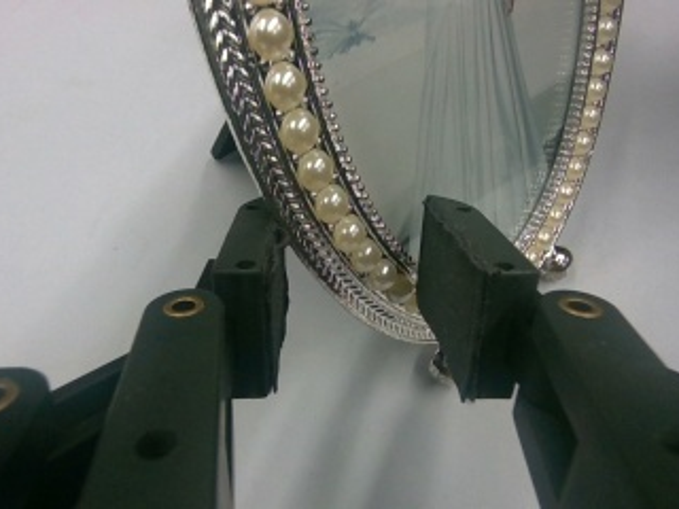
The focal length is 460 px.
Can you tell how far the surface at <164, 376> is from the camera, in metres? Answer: 0.059
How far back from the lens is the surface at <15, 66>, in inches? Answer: 9.4
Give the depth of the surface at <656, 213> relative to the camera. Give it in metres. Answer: 0.186
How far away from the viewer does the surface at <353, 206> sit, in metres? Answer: 0.090
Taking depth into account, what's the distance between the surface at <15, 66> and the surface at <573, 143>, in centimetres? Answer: 27.2
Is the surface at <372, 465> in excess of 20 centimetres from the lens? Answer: No
